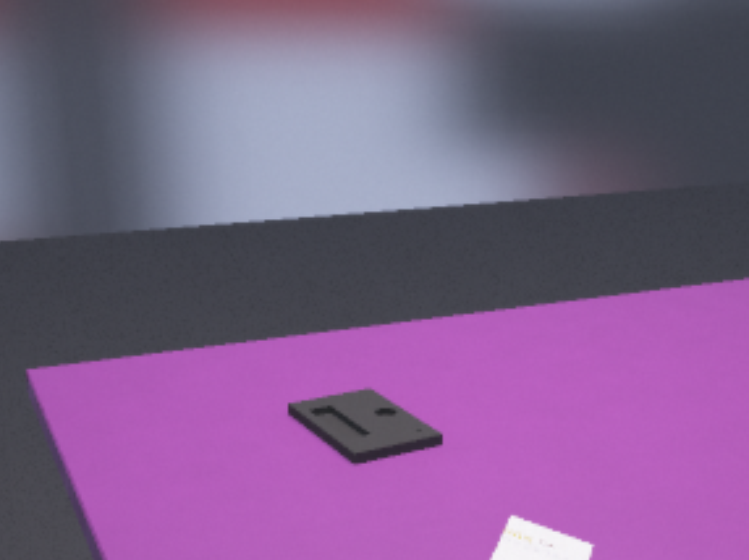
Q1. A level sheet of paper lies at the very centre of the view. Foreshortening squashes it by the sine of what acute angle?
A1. about 14°

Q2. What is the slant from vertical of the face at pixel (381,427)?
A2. about 88°

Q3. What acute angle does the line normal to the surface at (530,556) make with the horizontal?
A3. about 75°

